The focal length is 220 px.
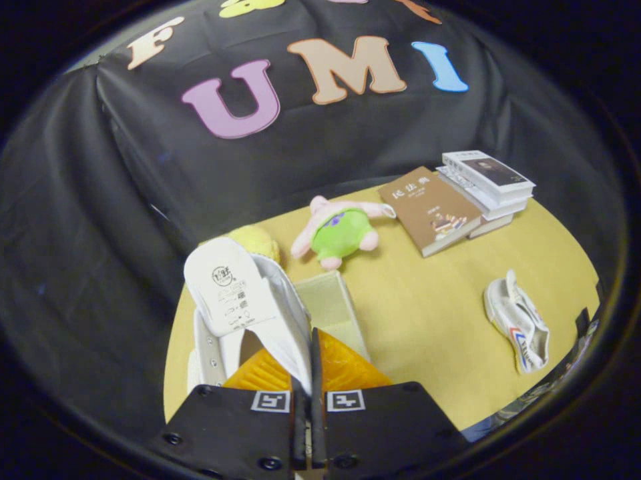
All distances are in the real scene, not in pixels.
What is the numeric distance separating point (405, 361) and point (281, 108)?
0.835m

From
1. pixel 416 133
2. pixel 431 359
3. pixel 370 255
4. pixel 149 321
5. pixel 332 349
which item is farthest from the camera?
pixel 416 133

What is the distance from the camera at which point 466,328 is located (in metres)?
0.300

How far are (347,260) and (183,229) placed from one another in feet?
2.524

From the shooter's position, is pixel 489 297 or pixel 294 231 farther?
pixel 294 231

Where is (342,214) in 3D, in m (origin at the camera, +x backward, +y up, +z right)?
(-0.443, 0.060, 0.046)

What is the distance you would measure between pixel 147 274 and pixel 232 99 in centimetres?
81.0

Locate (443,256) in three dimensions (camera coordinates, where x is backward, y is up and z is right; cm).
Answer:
(-44.0, -3.9, 28.0)

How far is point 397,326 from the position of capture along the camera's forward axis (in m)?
0.347

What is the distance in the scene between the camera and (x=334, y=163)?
77.6cm

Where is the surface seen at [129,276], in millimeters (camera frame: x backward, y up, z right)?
(-562, -144, -692)

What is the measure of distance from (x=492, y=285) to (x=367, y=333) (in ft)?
0.878

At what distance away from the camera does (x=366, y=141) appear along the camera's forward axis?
28.49 inches

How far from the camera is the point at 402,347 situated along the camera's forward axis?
0.311 meters

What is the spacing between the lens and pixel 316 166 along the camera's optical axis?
0.777 m

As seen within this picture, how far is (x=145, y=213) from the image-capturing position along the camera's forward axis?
68.3cm

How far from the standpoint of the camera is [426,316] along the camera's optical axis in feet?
1.137

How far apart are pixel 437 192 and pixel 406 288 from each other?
0.998ft

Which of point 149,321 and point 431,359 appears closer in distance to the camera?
point 431,359

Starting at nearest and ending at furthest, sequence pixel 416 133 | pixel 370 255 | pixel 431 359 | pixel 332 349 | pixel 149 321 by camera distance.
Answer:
pixel 332 349 < pixel 431 359 < pixel 370 255 < pixel 149 321 < pixel 416 133

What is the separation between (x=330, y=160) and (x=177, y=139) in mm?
577

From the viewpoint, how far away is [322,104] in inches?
23.72

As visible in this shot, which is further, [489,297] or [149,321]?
[149,321]
